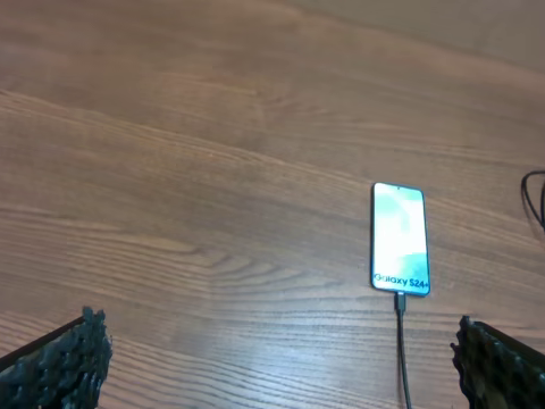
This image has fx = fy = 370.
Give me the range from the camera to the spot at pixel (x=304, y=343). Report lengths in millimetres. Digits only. 414
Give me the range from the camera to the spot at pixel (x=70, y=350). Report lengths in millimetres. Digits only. 82
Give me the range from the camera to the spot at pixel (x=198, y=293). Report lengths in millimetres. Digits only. 429
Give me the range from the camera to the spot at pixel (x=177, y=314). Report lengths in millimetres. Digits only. 416
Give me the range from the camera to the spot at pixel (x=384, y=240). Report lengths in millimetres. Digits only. 483
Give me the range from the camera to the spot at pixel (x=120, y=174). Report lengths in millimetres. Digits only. 494
